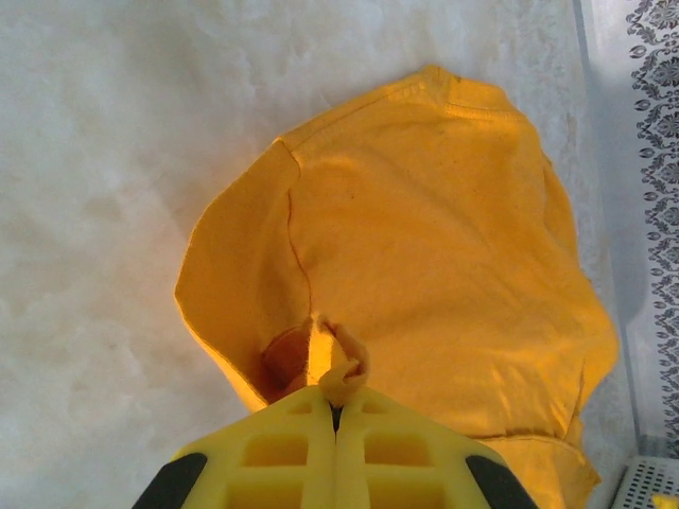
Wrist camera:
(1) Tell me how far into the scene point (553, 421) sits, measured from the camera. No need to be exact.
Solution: 16 inches.
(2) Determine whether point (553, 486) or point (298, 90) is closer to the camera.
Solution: Point (298, 90).
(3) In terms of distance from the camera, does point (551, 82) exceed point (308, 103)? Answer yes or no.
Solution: Yes.
